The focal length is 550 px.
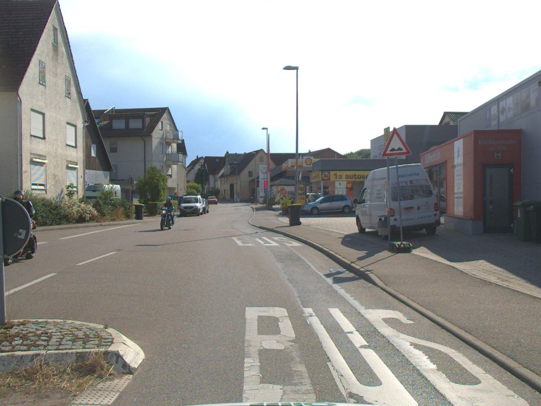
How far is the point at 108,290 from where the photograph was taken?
359 inches

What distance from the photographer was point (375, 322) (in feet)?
22.9

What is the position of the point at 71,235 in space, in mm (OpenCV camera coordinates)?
(-8172, 1266, 22339)

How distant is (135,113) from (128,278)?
193 feet

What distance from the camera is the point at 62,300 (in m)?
8.27

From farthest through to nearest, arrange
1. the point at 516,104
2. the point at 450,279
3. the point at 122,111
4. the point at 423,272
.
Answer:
the point at 122,111 → the point at 516,104 → the point at 423,272 → the point at 450,279

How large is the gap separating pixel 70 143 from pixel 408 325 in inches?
1284

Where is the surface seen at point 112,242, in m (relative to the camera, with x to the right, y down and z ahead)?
(-5.58, 1.33, 19.21)

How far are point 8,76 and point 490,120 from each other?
929 inches

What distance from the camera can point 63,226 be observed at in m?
27.2

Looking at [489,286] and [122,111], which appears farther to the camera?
[122,111]

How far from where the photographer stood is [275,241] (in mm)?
19737

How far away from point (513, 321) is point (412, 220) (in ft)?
38.9

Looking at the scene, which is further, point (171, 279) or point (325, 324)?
point (171, 279)

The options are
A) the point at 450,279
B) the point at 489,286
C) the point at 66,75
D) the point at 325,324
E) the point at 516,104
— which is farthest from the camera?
the point at 66,75

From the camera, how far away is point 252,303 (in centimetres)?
818

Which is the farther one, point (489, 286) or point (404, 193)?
point (404, 193)

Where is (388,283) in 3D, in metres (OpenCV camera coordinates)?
(2.16, 1.41, 10.05)

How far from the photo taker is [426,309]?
7.76 m

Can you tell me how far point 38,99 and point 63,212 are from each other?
643 centimetres

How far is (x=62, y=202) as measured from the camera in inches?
1327

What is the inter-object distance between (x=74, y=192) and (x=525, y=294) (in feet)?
100

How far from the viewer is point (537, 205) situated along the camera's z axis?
14.4 metres
